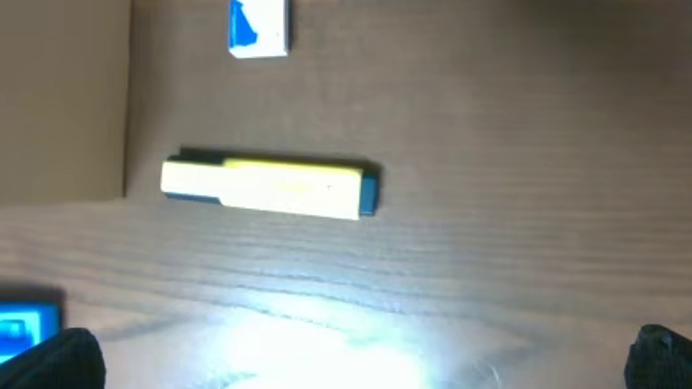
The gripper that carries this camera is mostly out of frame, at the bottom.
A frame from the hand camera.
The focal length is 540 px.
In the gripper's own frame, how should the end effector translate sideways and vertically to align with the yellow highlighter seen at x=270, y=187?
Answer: left 4.9 centimeters and down 5.4 centimeters
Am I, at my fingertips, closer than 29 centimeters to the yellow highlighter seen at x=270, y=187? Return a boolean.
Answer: true
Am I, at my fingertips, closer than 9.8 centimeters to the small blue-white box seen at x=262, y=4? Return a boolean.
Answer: false
